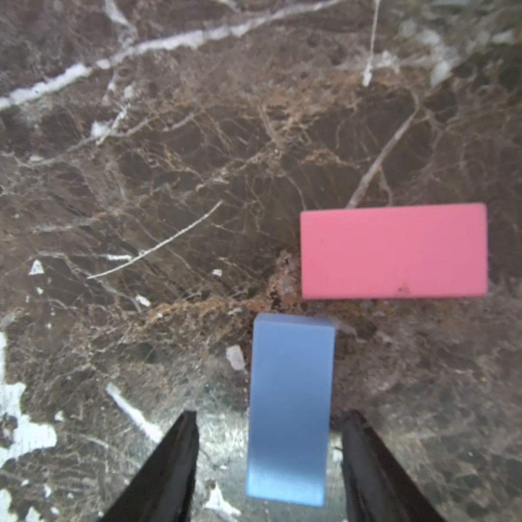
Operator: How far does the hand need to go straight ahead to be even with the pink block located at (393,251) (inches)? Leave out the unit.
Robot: 1.1
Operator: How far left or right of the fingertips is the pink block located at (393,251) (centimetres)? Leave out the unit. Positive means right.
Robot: +4.2
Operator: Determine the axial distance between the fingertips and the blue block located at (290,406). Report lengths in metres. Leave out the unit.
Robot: 0.008
